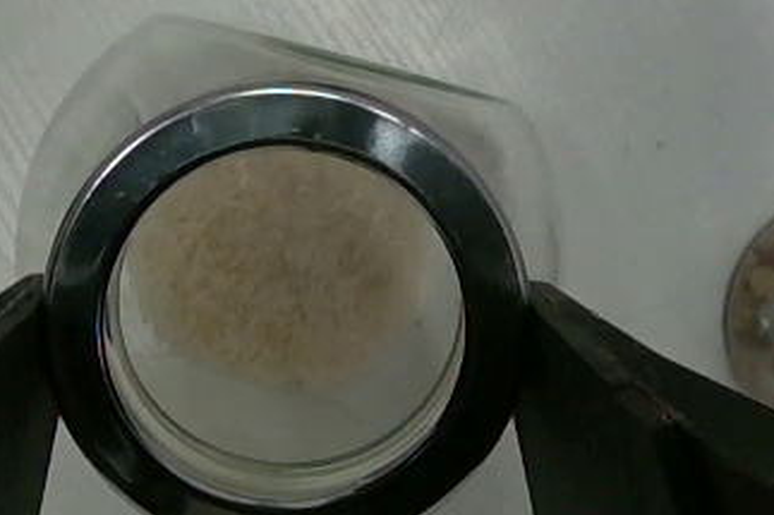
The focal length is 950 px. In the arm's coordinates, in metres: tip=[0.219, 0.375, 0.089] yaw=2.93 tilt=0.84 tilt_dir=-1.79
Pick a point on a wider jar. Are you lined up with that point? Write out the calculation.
Wider jar: at (288, 240)
Where the gripper would land if lowered straight down: (284, 298)
Error right in the picture ≈ 0.001 m
Error up in the picture ≈ 0.010 m
Picture right, in the arm's axes = (cos(yaw), sin(yaw)) = (cos(2.93), sin(2.93)) = (-0.978, 0.210)
Picture up, in the arm's axes = (-sin(yaw), cos(yaw)) = (-0.210, -0.978)
Move = error right · picture right + error up · picture up = 0.001 · (-0.978, 0.210) + 0.010 · (-0.210, -0.978) = (-0.003, -0.010) m
Target = tip + move = (0.219, 0.375) + (-0.003, -0.010) = (0.216, 0.365) m
Distance to move = √((-0.003)² + (-0.010)²) = 0.010 m
Lined up (within 0.02 m)? 0.010 < 0.02, so yes
